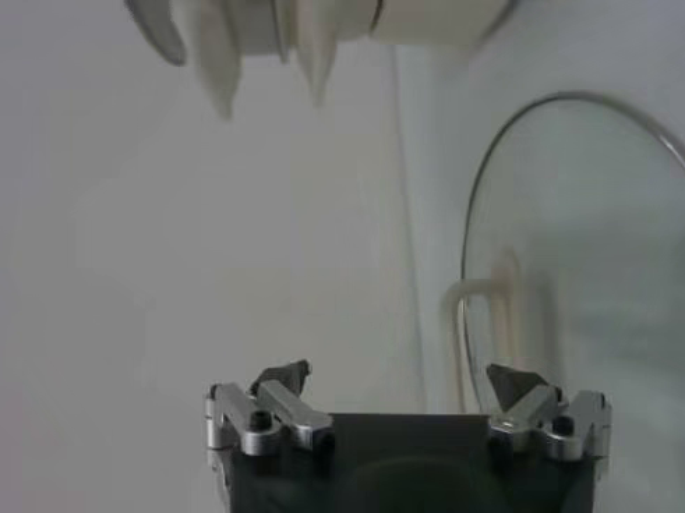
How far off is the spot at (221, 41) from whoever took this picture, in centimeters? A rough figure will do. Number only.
23

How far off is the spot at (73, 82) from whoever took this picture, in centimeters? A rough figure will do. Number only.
59

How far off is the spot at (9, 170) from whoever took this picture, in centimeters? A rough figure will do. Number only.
59

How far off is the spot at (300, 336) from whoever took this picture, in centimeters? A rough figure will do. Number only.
61

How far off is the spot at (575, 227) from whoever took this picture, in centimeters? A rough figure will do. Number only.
25

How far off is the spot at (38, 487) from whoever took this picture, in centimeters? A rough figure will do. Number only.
59

